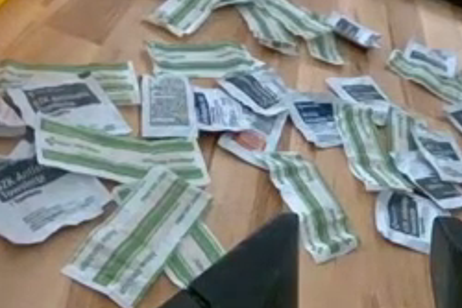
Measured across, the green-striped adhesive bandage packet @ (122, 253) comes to 34 millimetres.
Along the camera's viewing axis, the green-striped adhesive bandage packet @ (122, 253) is 273 millimetres out.
